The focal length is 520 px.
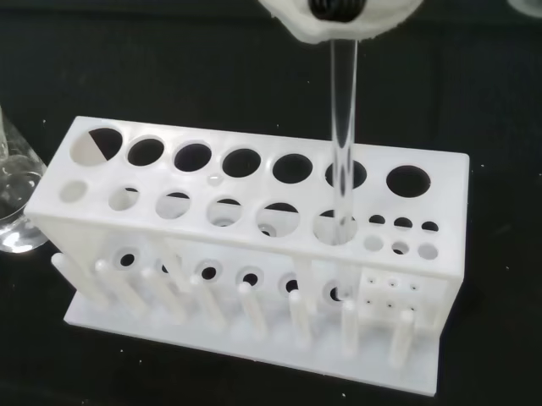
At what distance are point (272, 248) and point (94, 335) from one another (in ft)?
0.508

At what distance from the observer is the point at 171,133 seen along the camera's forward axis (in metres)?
0.300

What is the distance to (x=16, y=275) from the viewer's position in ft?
1.198

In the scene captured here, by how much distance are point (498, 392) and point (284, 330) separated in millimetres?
123

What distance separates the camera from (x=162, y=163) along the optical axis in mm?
288

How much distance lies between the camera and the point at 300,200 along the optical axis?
0.263 meters

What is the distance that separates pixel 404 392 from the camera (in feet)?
0.959

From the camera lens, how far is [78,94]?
0.460m

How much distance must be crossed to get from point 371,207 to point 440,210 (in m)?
0.033

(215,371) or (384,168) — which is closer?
(384,168)

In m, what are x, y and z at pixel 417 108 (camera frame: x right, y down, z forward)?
(0.112, -0.074, 0.404)

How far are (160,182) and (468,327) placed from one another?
0.198 metres

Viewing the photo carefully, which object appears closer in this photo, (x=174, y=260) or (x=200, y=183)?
(x=200, y=183)

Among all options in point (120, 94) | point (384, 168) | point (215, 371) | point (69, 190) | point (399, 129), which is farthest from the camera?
point (120, 94)

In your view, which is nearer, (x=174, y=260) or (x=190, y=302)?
(x=174, y=260)

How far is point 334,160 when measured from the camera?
263 millimetres

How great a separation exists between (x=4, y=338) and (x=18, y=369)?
0.025 meters

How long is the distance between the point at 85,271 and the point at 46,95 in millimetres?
223

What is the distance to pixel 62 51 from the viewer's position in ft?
1.628

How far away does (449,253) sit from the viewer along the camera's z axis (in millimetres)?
237

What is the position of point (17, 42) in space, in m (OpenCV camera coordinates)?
(-0.251, -0.159, 0.512)

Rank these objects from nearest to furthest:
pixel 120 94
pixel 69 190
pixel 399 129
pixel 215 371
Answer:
pixel 69 190, pixel 215 371, pixel 399 129, pixel 120 94

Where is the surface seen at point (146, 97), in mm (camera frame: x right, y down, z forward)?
(-109, -92, 448)
